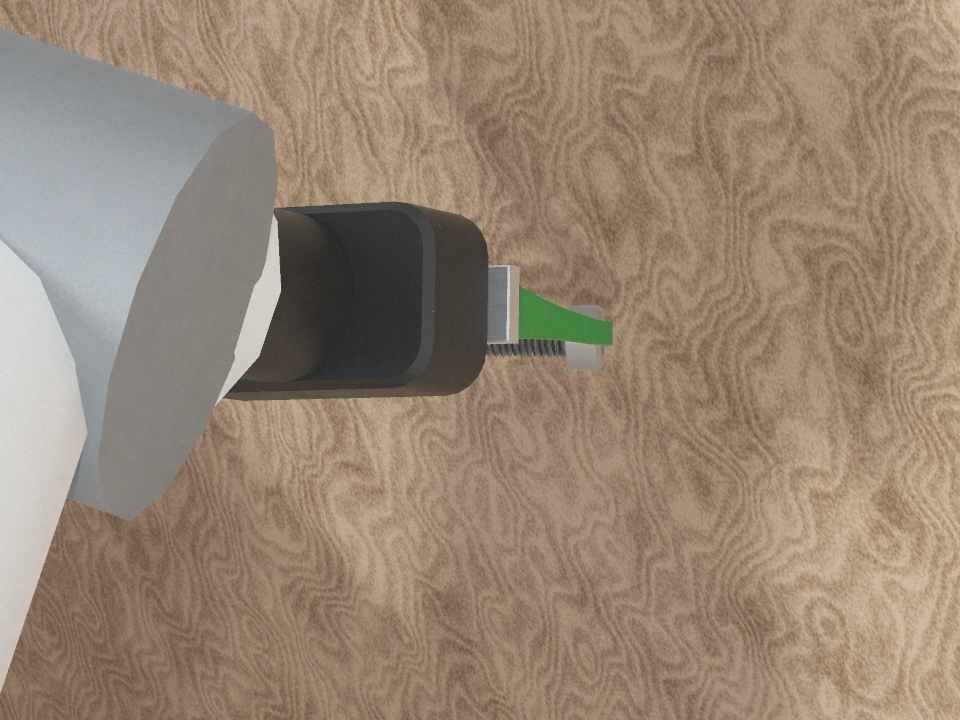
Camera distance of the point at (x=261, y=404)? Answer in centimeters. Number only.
143.0
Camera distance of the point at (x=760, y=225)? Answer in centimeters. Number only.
110.9
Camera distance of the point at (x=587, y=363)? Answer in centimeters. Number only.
112.2
